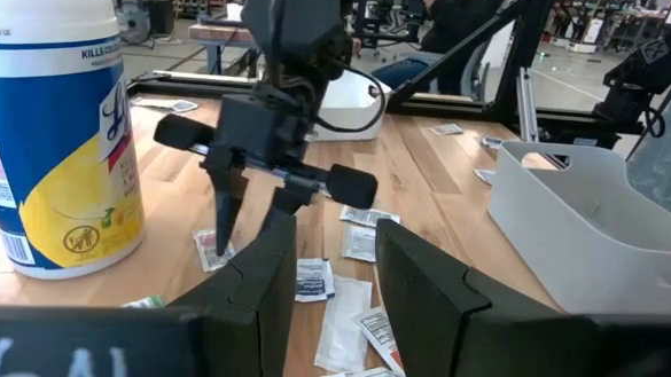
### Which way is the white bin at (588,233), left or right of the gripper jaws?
The answer is right.

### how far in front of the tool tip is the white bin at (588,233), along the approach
About 14.4 centimeters, forward only.

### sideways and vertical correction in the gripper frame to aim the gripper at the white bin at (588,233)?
Move the gripper 19.4 centimeters to the right and 7.8 centimeters down.

